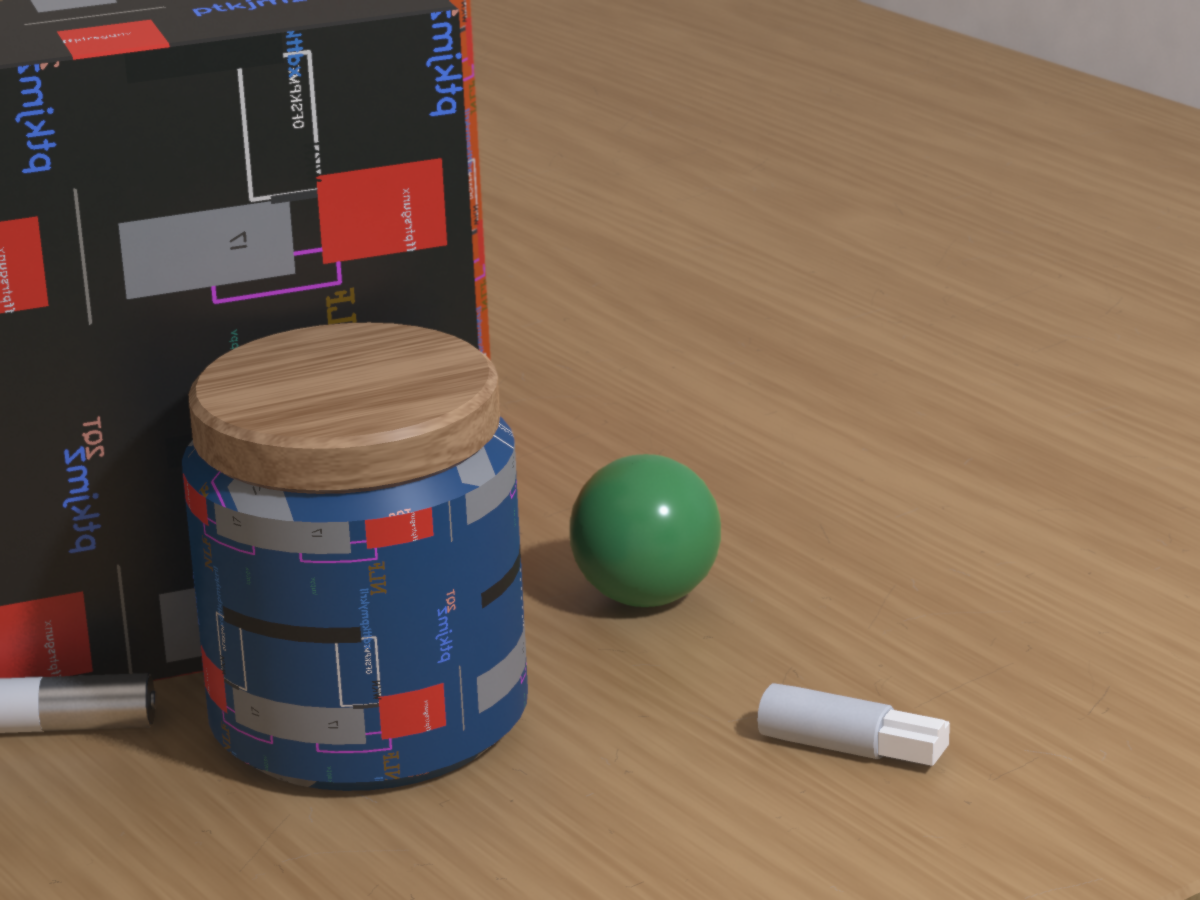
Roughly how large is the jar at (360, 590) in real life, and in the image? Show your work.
Actual size: about 12.2 cm
Edge pixels: (336, 324), (378, 788)
Size in pixels = sqrt((378 - 336)^2 + (788 - 324)^2) = 466 px
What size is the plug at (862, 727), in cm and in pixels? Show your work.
Actual size: about 4.9 cm
Edge pixels: (759, 707), (947, 744)
Size in pixels = sqrt((947 - 759)^2 + (744 - 707)^2) = 192 px
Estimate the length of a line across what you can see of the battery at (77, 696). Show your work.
Actual size: about 1.4 cm
Edge pixels: (77, 676), (79, 729)
Size in pixels = sqrt((79 - 77)^2 + (729 - 676)^2) = 53 px
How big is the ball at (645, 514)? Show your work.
Actual size: about 4.2 cm
Edge pixels: (645, 454), (645, 606)
Size in pixels = 606 - 454 = 152 px
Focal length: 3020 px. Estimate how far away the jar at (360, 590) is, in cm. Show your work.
Distance from the camera = focal length * actual size / size in pixels = 3020 * 12.2 / 466 = 79.1 cm
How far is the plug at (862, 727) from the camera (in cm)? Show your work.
Distance from the camera = focal length * actual size / size in pixels = 3020 * 4.9 / 192 = 77.1 cm
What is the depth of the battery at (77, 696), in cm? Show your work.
Distance from the camera = focal length * actual size / size in pixels = 3020 * 1.4 / 53 = 79.8 cm
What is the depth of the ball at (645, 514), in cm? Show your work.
Distance from the camera = focal length * actual size / size in pixels = 3020 * 4.2 / 152 = 83.4 cm
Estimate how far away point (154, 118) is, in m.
0.763
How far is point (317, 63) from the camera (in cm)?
77.1
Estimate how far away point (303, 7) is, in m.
0.782
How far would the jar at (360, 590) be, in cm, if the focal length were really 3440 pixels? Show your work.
Distance from the camera = focal length * actual size / size in pixels = 3440 * 12.2 / 466 = 90.1 cm
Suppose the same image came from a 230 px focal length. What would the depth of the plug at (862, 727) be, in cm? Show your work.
Distance from the camera = focal length * actual size / size in pixels = 230 * 4.9 / 192 = 5.9 cm
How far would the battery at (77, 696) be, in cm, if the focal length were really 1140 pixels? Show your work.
Distance from the camera = focal length * actual size / size in pixels = 1140 * 1.4 / 53 = 30.1 cm
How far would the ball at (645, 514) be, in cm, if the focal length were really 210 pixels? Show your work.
Distance from the camera = focal length * actual size / size in pixels = 210 * 4.2 / 152 = 5.8 cm
